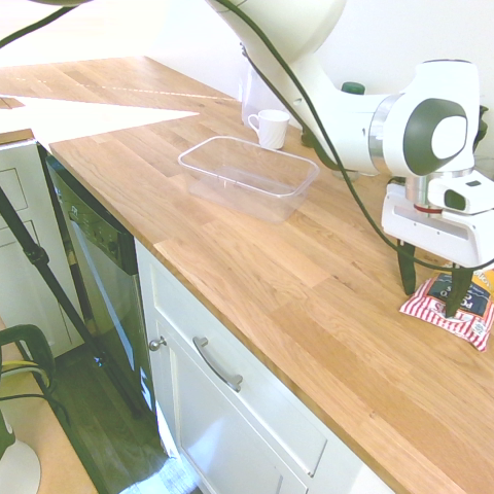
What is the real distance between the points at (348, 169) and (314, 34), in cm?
23.4
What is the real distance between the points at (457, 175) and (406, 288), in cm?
22.1
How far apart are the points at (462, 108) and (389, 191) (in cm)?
19.6
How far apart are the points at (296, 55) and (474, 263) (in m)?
0.348
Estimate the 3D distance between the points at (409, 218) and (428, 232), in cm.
4.1
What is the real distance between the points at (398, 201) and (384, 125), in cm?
19.6
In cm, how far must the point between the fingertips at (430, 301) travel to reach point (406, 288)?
4.5
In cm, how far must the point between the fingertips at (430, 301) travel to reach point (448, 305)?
4.8
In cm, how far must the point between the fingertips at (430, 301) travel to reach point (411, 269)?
5.8
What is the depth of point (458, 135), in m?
0.448
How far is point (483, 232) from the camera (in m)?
0.483
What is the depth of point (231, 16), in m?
0.311
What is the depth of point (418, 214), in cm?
58.6
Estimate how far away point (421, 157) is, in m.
0.434
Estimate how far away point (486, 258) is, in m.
0.493
